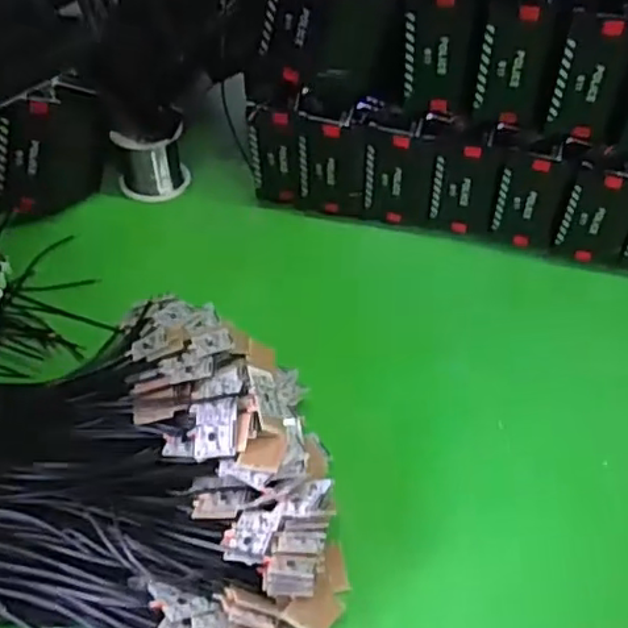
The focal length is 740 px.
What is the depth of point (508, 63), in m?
0.512
